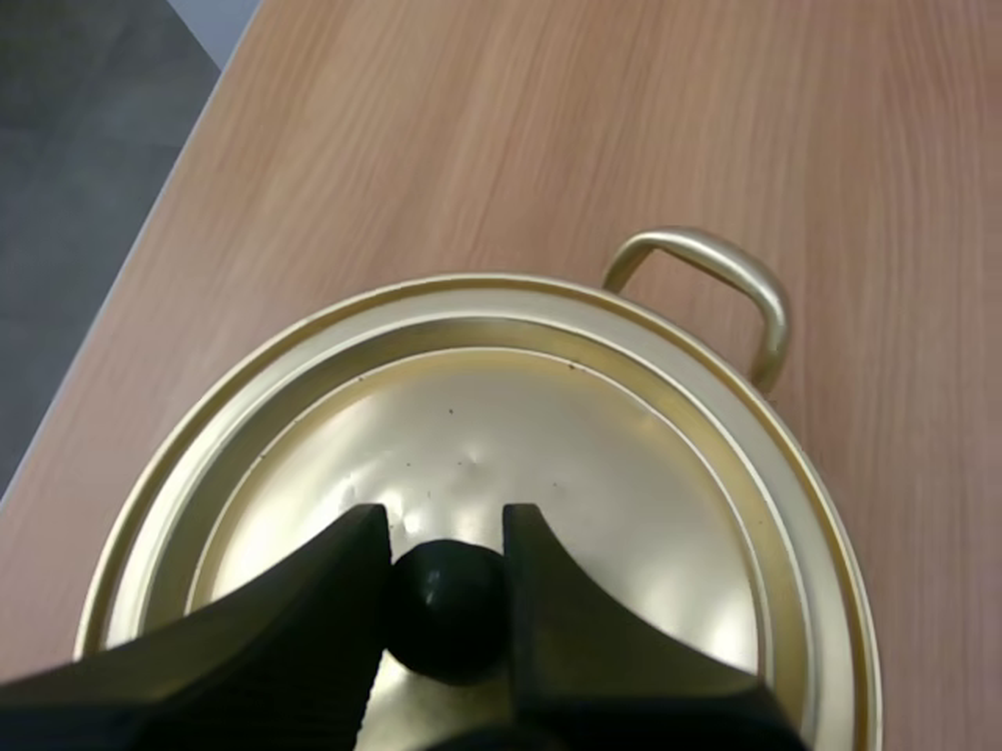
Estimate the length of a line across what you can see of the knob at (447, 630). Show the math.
True span ≈ 2.6 cm
Edges: (447, 540), (447, 682)
Apparent span = 682 - 540 = 142 px
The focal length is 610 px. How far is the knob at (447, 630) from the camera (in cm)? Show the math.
Distance = focal length × true span / apparent span = 610 × 2.6 / 142 = 11.2 cm
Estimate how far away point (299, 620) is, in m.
0.082
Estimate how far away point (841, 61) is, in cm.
27.4
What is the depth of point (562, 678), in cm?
5.6
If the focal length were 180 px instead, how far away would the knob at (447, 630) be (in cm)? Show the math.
Distance = focal length × true span / apparent span = 180 × 2.6 / 142 = 3.3 cm
